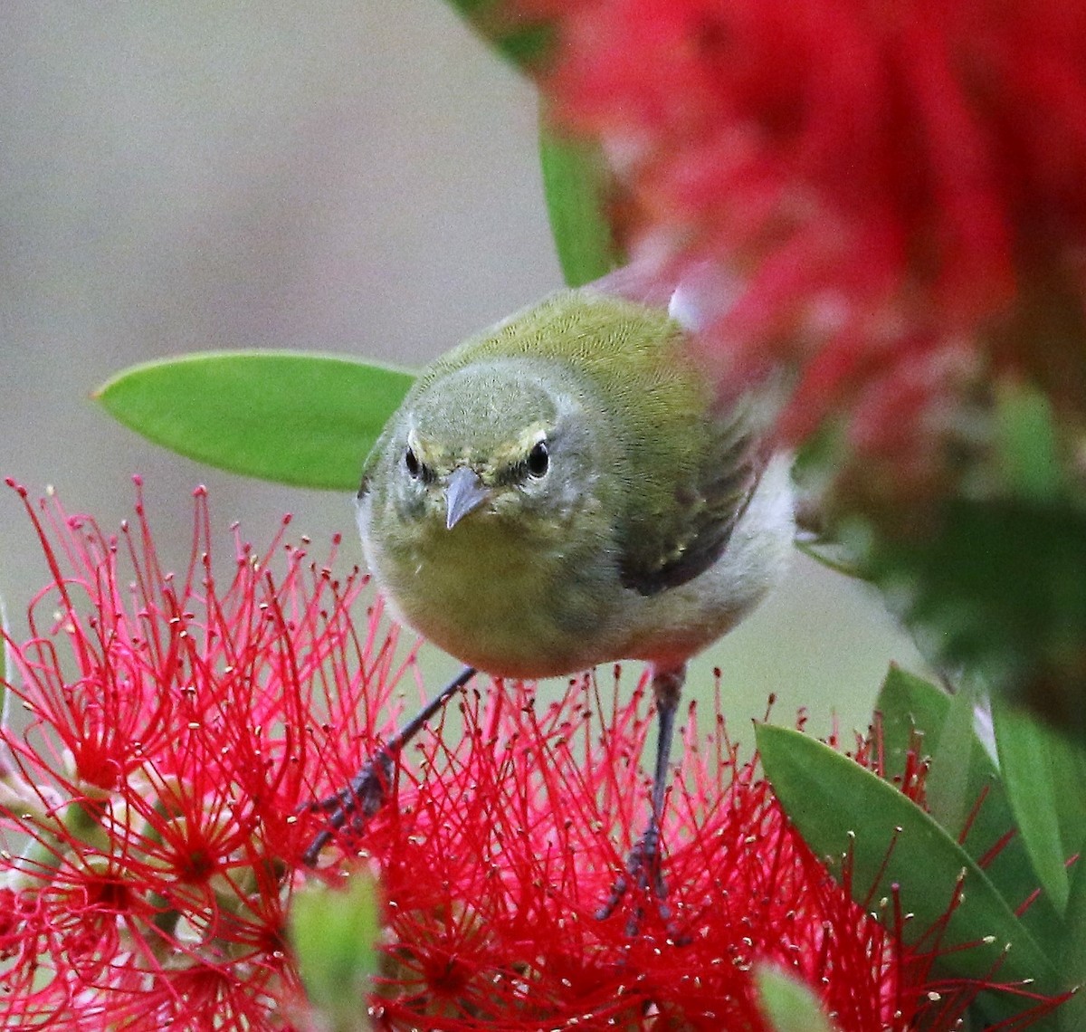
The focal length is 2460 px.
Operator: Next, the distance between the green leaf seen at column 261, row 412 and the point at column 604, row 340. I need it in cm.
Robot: Looks like 6.2 cm.
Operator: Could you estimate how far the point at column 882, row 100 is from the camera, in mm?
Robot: The depth is 165 mm.
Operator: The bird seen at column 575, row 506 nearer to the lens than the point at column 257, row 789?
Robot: nope
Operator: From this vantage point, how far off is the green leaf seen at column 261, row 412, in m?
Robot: Maybe 0.267 m.
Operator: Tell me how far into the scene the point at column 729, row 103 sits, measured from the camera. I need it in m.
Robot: Looks like 0.167 m.
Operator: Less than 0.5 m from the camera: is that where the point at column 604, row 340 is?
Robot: yep
